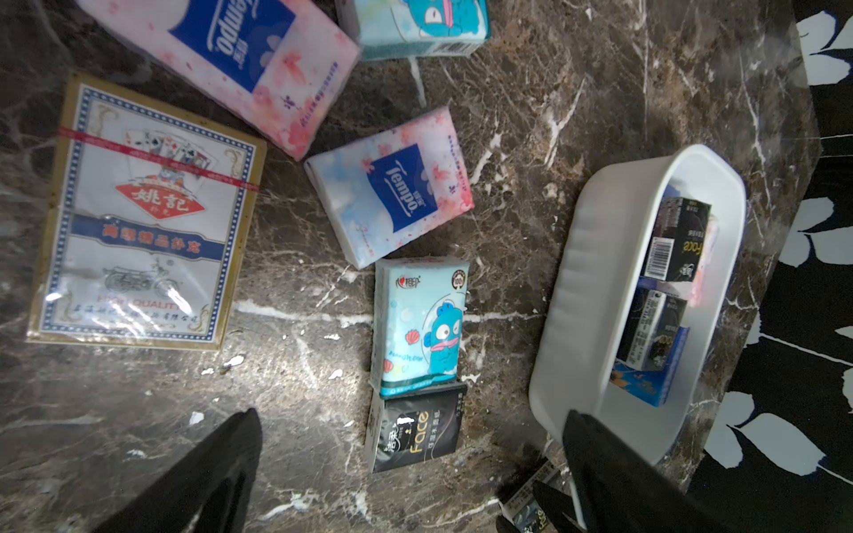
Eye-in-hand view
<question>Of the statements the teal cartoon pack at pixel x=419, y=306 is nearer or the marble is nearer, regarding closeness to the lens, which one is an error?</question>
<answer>The marble is nearer.</answer>
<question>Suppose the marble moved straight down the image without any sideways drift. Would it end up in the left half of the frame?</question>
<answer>No.</answer>
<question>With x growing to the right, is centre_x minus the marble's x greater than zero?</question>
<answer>No.</answer>
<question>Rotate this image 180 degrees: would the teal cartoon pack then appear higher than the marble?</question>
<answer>Yes.</answer>
